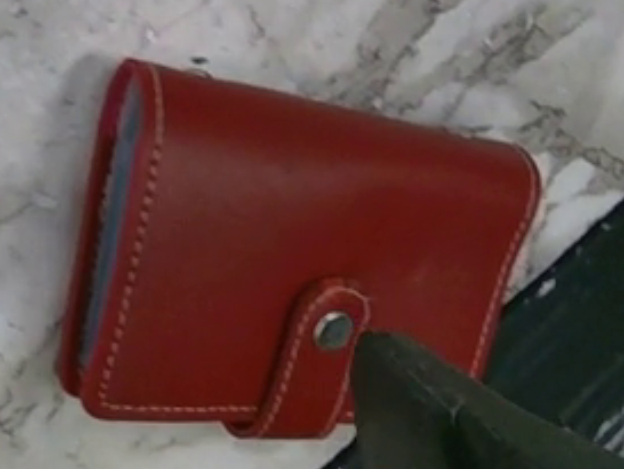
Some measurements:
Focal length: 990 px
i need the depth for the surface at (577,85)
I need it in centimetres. about 28.5 centimetres
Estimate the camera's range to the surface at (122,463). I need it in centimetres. about 22.9 centimetres
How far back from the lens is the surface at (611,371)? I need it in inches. about 12.5 inches
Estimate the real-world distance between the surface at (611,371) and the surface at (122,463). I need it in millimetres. about 160 millimetres
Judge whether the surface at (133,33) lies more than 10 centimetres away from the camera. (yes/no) yes
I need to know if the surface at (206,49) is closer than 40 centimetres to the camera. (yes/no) yes
